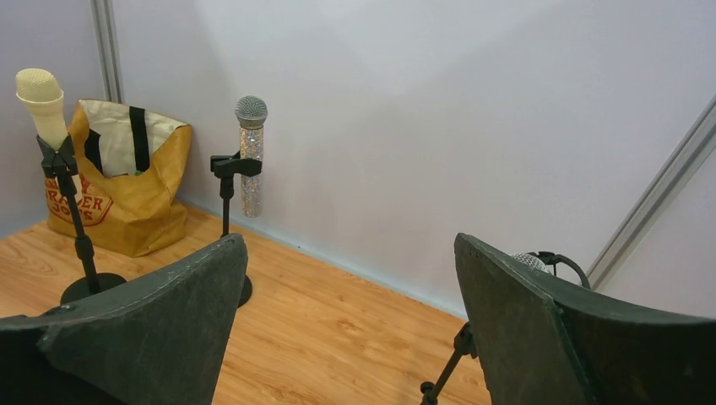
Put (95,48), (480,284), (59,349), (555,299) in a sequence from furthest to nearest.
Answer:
(95,48) → (480,284) → (555,299) → (59,349)

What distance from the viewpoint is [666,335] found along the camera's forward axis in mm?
50

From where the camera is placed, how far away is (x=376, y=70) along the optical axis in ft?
2.28

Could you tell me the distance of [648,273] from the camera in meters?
0.67

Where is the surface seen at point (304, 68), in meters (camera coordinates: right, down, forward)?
(-0.103, -0.270, 0.742)

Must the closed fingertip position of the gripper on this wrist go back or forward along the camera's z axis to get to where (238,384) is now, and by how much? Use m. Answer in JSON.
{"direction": "forward", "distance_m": 0.458}

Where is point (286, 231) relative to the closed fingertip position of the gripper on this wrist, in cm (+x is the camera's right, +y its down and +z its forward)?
(-17.0, 6.3, 79.5)

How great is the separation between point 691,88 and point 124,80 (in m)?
1.17

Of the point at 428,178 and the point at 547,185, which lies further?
the point at 428,178

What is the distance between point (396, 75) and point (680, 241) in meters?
0.58

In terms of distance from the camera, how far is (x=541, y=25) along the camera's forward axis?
1.881ft

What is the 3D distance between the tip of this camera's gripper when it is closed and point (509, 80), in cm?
59.3

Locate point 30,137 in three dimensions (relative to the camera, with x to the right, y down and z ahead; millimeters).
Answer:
(-717, -140, 795)

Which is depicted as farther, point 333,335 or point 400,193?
point 400,193

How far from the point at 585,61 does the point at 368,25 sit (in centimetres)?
36.9

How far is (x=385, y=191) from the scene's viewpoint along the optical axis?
79.9 cm

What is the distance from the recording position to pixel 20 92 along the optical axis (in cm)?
47.5

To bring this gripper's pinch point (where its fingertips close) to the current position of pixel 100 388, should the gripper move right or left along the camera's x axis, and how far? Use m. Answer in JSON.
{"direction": "left", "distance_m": 0.040}

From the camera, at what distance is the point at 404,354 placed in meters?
0.72

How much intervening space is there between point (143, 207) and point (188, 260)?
0.79 metres

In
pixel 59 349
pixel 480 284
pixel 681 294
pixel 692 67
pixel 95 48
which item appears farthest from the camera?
pixel 95 48

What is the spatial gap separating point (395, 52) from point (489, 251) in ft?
2.04

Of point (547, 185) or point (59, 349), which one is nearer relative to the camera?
point (59, 349)

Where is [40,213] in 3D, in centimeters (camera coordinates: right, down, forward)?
(-75.4, 3.3, 86.2)

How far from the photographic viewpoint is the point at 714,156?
0.56m

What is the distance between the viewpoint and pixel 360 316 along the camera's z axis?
78.1 centimetres

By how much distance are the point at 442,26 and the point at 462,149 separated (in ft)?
0.74
